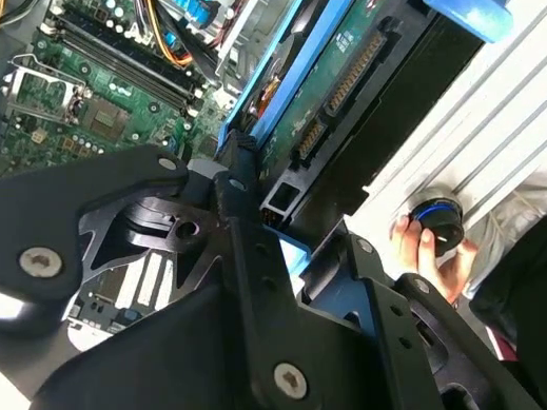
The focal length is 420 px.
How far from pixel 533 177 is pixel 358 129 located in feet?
2.58

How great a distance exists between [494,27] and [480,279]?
86.2 centimetres

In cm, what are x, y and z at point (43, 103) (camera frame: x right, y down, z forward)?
(-23.2, -10.2, 40.7)

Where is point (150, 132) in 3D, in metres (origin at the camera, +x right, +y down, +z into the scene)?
(-0.131, -0.077, 0.435)

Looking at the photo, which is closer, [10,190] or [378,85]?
[10,190]

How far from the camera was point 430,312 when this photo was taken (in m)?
0.11

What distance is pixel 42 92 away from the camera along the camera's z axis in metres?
0.40

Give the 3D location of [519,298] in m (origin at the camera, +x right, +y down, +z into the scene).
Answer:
(0.447, 0.171, 0.785)

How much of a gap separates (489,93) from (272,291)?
0.45 metres

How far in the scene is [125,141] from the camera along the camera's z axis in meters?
0.44

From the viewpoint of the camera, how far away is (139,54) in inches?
14.91

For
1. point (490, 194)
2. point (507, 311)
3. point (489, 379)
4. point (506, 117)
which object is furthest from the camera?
point (507, 311)

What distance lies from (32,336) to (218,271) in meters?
0.04

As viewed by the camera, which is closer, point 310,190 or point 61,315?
point 61,315

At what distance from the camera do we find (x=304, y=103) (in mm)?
130

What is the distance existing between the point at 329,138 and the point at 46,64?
36.8cm

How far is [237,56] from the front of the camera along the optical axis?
37.9 cm

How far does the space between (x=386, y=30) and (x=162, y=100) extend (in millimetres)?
340

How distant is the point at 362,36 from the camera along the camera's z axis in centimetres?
11.0

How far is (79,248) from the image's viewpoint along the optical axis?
7.2 cm

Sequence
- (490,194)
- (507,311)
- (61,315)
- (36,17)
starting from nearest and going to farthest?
(61,315) < (36,17) < (490,194) < (507,311)

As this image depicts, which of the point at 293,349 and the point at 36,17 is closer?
the point at 293,349

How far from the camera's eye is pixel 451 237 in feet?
1.59
